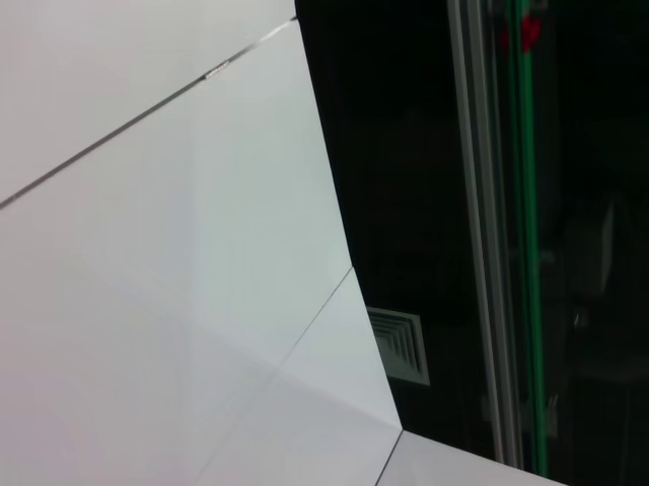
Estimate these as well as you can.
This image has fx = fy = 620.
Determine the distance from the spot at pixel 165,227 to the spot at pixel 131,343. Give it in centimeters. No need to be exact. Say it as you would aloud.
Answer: twelve centimetres
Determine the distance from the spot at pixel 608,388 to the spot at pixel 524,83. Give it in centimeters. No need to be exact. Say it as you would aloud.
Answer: two hundred four centimetres
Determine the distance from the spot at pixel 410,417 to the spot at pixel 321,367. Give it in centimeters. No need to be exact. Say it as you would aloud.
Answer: three hundred fifty-three centimetres
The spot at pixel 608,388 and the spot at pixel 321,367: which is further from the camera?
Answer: the spot at pixel 608,388
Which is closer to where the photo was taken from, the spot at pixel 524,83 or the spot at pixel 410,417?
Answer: the spot at pixel 524,83
